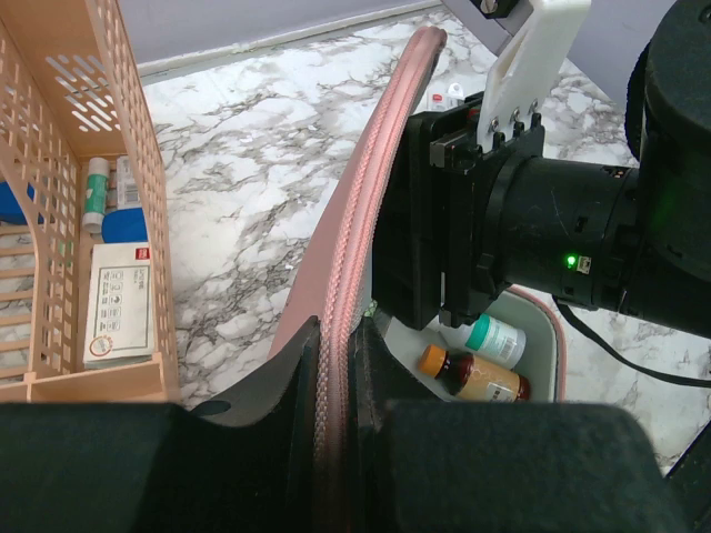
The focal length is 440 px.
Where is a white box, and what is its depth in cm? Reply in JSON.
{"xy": [119, 319], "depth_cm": 36.4}
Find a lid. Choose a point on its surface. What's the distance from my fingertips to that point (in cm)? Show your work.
Where the fingertips would meet: at (338, 326), depth ≈ 14.9 cm
Lid: at (433, 358), depth ≈ 40.9 cm
Forward = object depth - fingertip depth = 40.9 - 14.9 = 26.0 cm
Right of the fingertips ≈ 7.7 cm
Down from the fingertips ≈ 6.2 cm
Straight-line distance = √(forward² + right² + down²) = √(26.0² + 7.7² + 6.2²) = 27.8 cm
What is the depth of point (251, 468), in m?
0.051
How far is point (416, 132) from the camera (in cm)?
16.5
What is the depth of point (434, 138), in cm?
16.5
